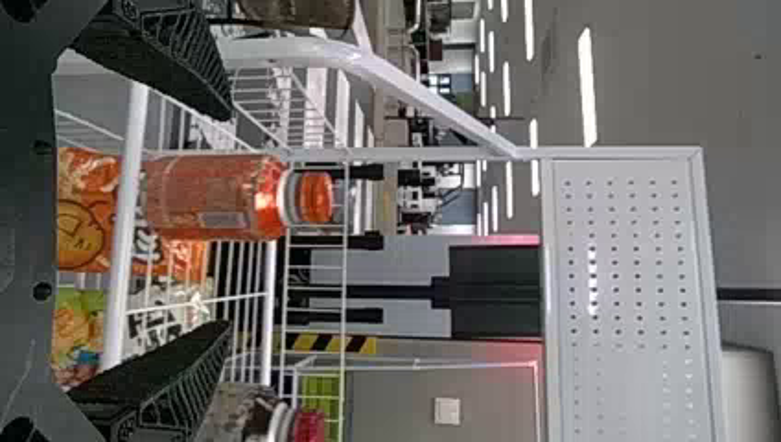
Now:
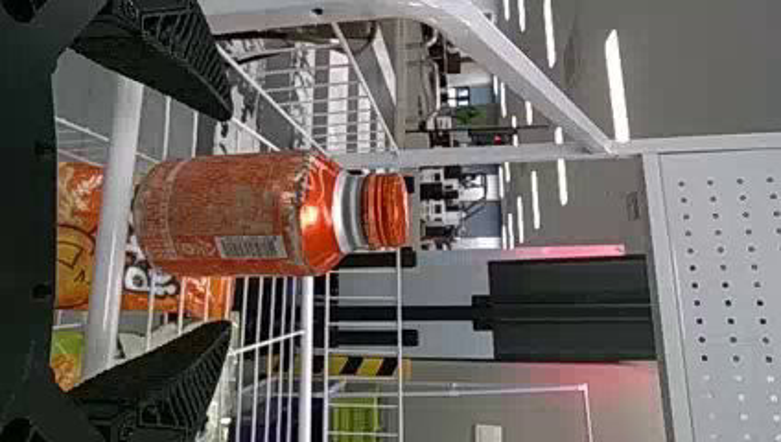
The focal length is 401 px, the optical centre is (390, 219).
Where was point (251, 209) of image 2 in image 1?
[222, 194]
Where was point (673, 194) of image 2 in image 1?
[560, 191]
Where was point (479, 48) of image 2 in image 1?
[389, 88]
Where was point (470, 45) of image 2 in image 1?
[381, 84]
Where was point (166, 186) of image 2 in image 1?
[164, 177]
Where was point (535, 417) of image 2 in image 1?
[490, 390]
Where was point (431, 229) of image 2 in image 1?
[408, 215]
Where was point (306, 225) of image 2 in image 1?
[259, 206]
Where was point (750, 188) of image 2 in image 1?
[618, 189]
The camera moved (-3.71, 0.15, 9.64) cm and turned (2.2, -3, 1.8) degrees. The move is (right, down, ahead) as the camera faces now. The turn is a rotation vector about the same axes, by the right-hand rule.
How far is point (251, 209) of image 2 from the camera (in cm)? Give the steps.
Match in image 1: (222, 194)
Lens distortion: small
With the camera's turn undone = (222, 194) rotated by (-2.2, 3, -1.8) degrees = (246, 215)
Shift in y = 215 − 209 = 6 px, too small to triangulate
Depth ≈ 18.0 cm
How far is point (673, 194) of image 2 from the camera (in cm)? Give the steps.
Match in image 1: (560, 191)
Lens distortion: small
With the camera's turn undone = (560, 191) rotated by (-2.2, 3, -1.8) degrees = (584, 200)
Shift in x = 584 − 673 = -89 px
Pixels from centre = 584 − 390 = 194 px
Depth = (focal length × move right − pixels from centre × move ahead) ÷ shift = (401 × (-3.71) − 194 × 9.64) ÷ (-89) = (-1487.71 − 1870.16) ÷ (-89) = -3357.87 ÷ (-89) = 37.7 cm
